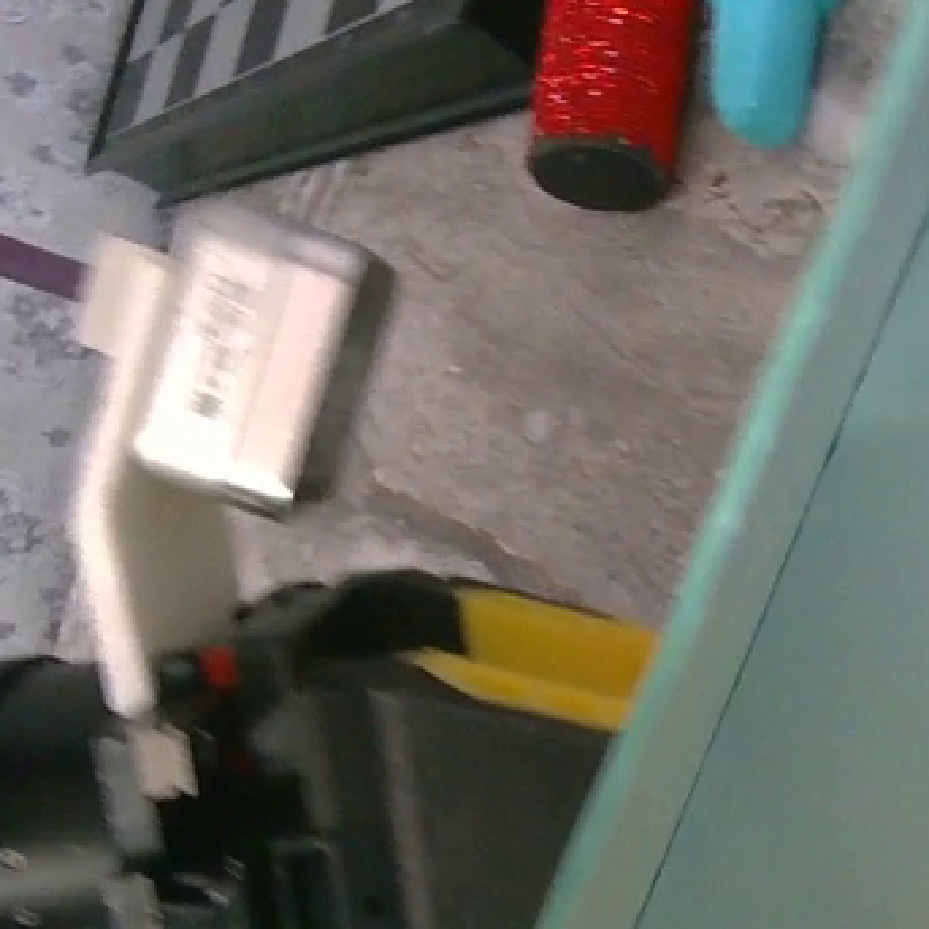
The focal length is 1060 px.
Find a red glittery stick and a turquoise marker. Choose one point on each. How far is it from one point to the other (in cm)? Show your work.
Red glittery stick: at (621, 14), depth: about 27.0 cm
Turquoise marker: at (770, 6), depth: about 24.4 cm
Difference in the image plane: about 3.7 cm
Depth difference = 27.0 - 24.4 = 2.6 cm
Straight-line distance = sqrt(difference in the image plane^2 + depth difference^2) = sqrt(3.7^2 + 2.6^2) = 4.5 cm
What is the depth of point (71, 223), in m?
0.574
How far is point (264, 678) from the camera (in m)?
0.157
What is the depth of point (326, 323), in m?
0.147
